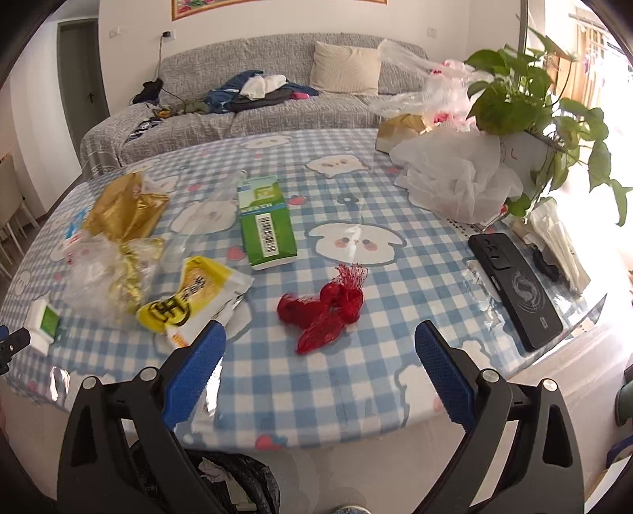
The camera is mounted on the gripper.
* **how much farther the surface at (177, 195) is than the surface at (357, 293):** 14.3 centimeters
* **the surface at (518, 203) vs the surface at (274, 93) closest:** the surface at (518, 203)
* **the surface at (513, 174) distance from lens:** 28.0 centimeters
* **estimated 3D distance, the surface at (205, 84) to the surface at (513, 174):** 166.2 centimeters
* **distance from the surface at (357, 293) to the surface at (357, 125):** 101.9 centimeters
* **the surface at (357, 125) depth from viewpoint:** 99.2 centimeters
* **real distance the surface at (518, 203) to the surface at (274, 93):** 118.5 centimeters
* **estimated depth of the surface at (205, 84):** 112.7 centimeters
